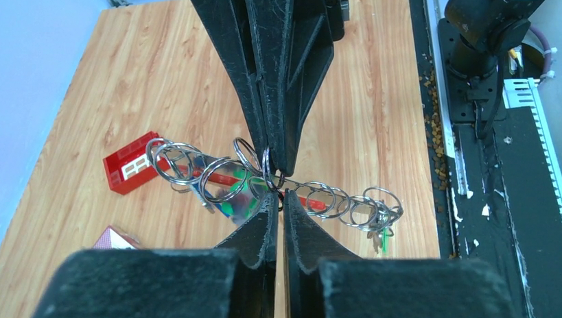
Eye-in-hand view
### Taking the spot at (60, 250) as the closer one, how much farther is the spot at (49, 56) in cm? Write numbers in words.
thirteen centimetres

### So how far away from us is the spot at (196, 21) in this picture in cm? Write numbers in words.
sixty-four centimetres

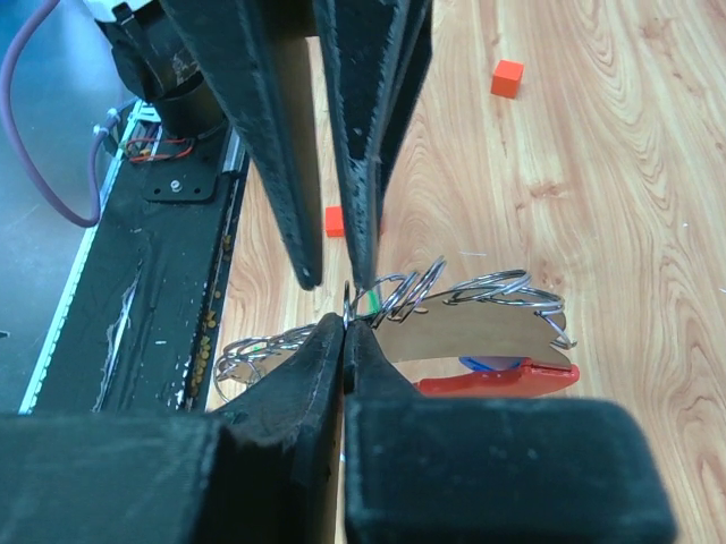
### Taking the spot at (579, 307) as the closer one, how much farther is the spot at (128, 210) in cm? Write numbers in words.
eight centimetres

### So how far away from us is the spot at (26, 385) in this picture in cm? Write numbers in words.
thirty-nine centimetres

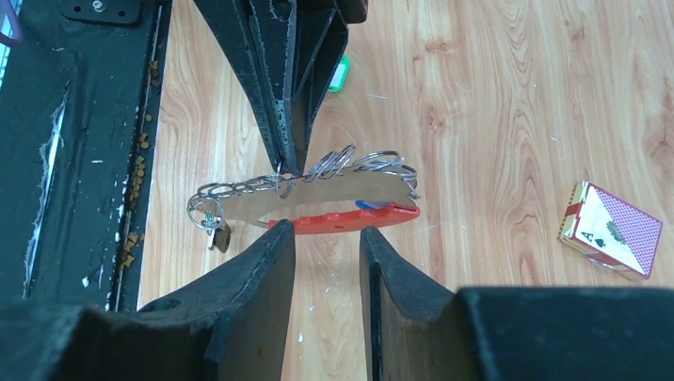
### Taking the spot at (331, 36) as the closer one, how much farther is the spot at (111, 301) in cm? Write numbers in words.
fourteen centimetres

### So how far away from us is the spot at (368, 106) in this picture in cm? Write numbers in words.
forty-one centimetres

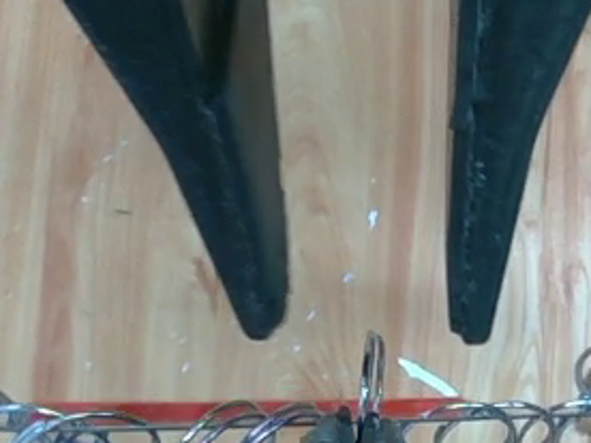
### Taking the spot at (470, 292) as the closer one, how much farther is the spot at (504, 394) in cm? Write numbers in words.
twenty-three centimetres

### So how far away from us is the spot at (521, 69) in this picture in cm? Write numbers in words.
ten centimetres

